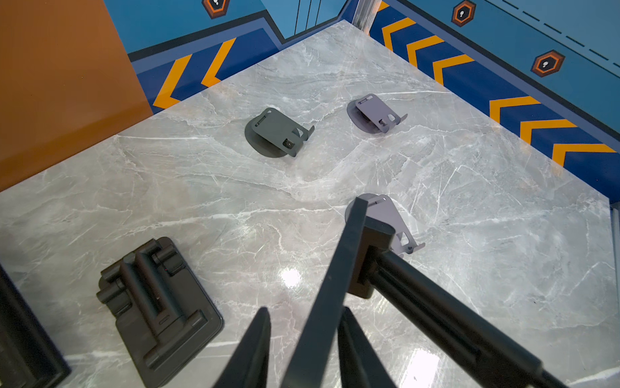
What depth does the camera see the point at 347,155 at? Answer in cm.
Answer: 36.8
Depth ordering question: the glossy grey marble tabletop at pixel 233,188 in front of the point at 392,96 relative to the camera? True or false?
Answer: True
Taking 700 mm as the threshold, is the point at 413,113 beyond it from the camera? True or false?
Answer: False
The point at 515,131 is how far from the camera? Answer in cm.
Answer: 55.5
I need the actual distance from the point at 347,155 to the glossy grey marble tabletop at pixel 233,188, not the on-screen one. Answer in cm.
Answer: 18.6
